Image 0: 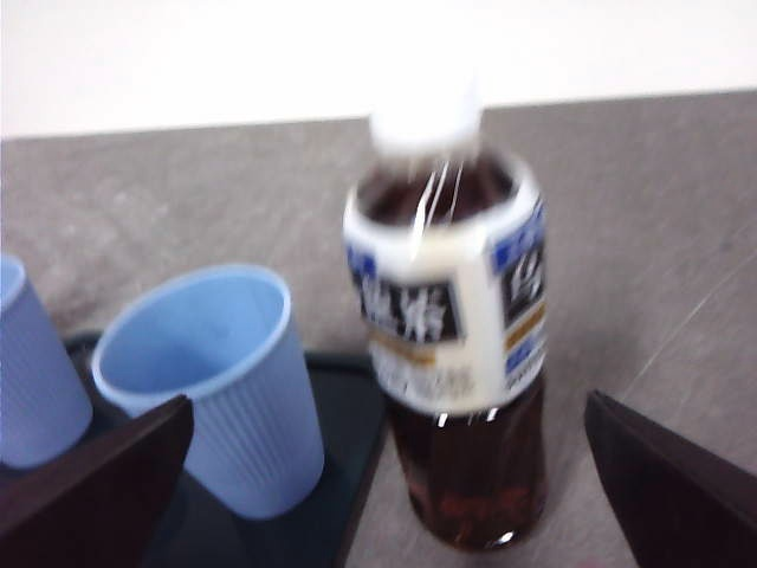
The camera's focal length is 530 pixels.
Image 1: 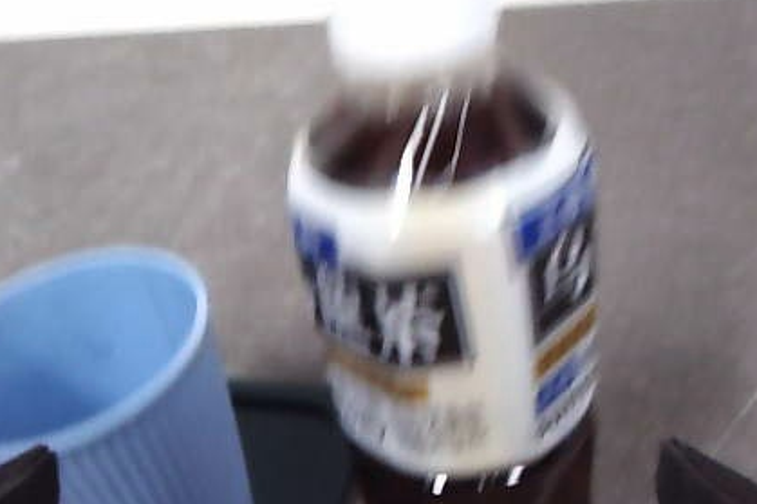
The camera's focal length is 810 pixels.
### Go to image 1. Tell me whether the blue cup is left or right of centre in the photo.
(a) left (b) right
a

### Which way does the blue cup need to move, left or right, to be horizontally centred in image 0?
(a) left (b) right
b

